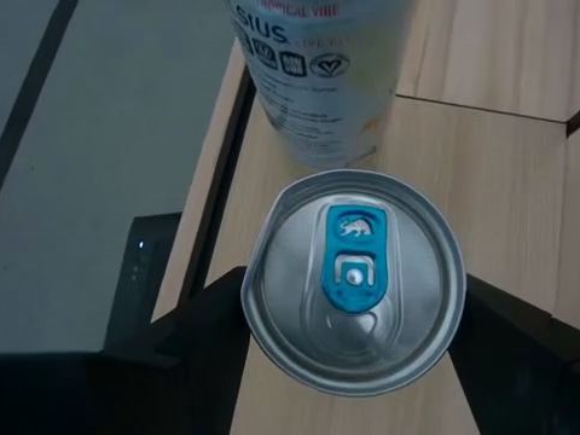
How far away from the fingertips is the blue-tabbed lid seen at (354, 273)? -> 28 mm
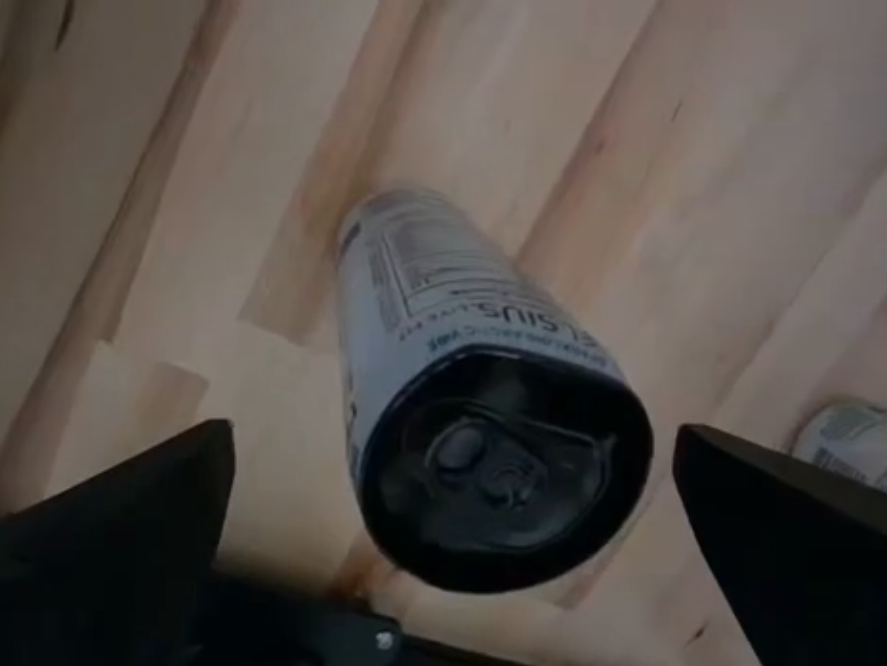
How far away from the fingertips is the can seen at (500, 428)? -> 8 mm
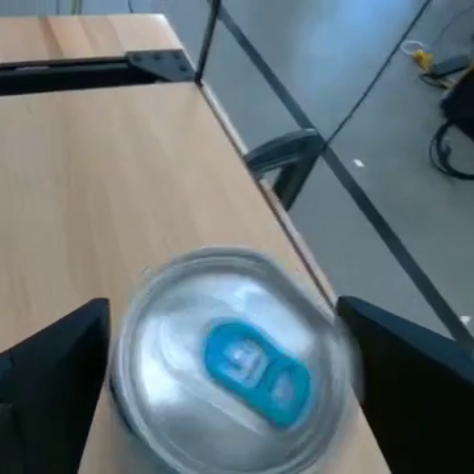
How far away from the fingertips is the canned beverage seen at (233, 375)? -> 20 mm
